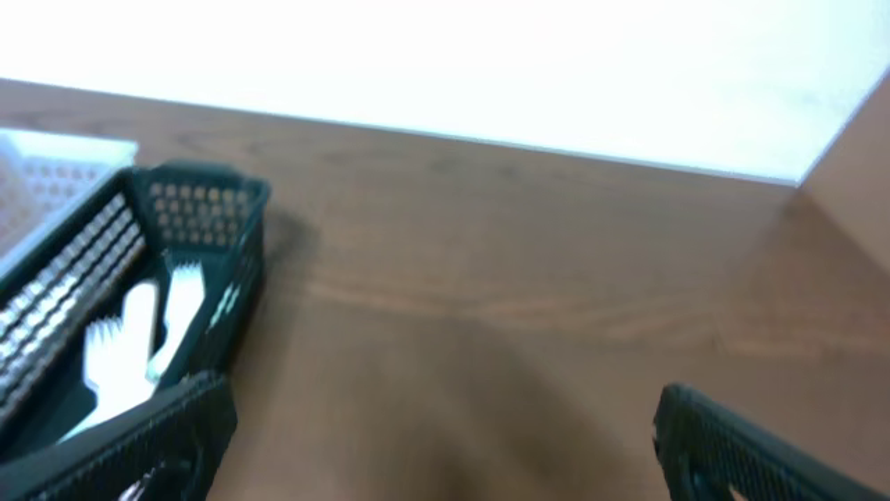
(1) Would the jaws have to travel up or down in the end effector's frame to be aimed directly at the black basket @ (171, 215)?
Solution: down
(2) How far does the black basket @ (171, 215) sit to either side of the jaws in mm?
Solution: left by 240 mm
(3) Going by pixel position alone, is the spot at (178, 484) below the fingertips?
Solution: yes
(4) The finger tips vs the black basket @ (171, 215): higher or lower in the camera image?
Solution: lower
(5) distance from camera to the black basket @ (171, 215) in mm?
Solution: 397 mm
